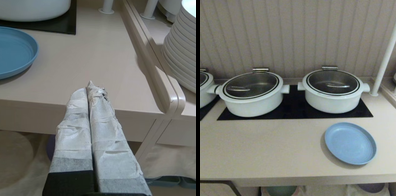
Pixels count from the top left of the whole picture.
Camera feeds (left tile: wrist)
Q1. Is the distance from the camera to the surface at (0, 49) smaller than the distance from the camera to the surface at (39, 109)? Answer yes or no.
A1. No

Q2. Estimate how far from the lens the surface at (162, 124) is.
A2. 39.9cm, roughly.

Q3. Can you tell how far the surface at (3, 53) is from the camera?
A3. Looks like 41.3cm.

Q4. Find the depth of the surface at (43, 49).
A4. 45.6cm from the camera.

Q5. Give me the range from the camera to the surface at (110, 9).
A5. Around 67.9cm.

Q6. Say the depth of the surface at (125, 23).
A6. 64.1cm, roughly.

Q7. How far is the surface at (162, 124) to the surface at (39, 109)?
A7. Approximately 23.4cm.

